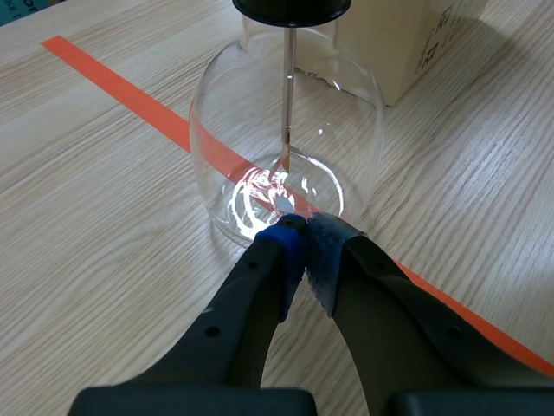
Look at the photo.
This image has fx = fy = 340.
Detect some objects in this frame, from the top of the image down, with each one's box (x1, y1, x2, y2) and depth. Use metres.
- beige cardboard box: [337, 0, 487, 105], 0.215 m
- orange tape strip: [42, 36, 554, 376], 0.245 m

